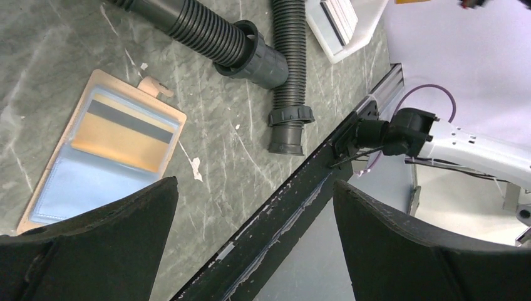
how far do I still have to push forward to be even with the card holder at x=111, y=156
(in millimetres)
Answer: I'd say 84 millimetres.
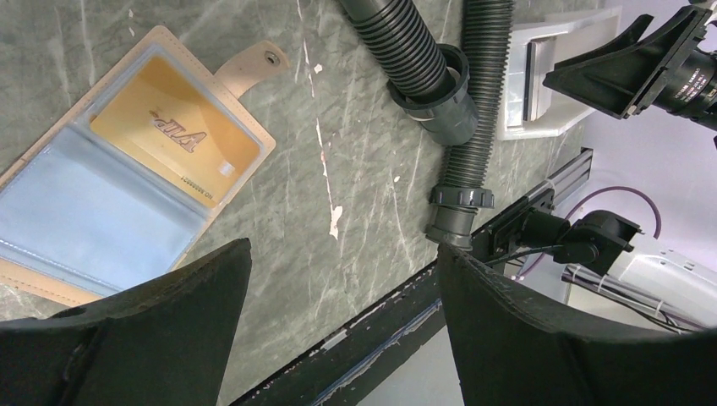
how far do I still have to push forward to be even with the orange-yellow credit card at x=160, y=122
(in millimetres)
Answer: I'd say 91 millimetres.
